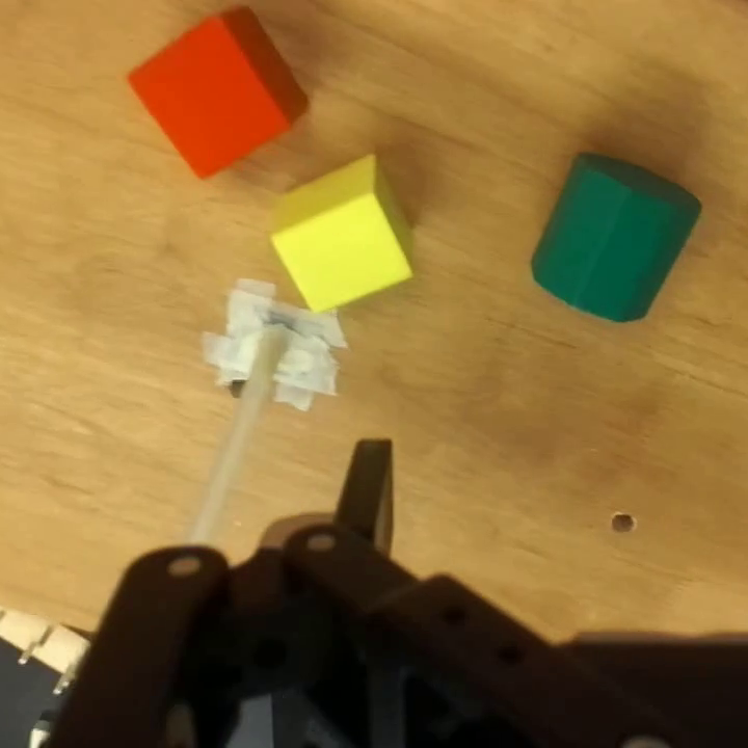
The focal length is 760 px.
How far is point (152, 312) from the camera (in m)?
0.27
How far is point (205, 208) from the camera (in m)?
0.25
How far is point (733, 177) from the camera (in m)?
0.24
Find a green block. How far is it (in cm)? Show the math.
Position in the image: (615, 237)
Edge pixels: (552, 212), (672, 266)
Apparent span = √((672 - 552)² + (266 - 212)²) = 132 px
Actual span ≈ 3.8 cm
Depth = focal length × actual span / apparent span = 760 × 3.8 / 132 = 21.9 cm
